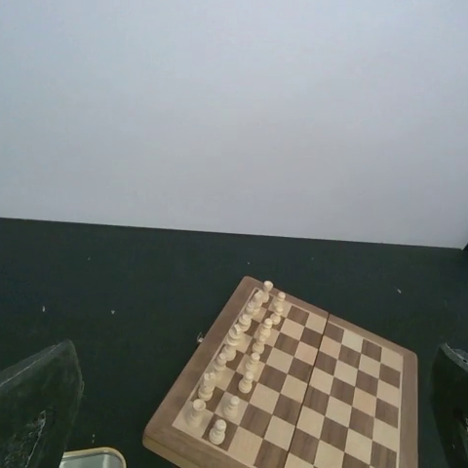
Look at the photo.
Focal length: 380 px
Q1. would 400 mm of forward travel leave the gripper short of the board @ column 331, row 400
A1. No

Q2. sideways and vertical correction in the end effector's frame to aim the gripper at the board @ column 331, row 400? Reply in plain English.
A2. To center the board @ column 331, row 400 on the tool axis, the gripper moves 9.1 cm right and 31.3 cm down.

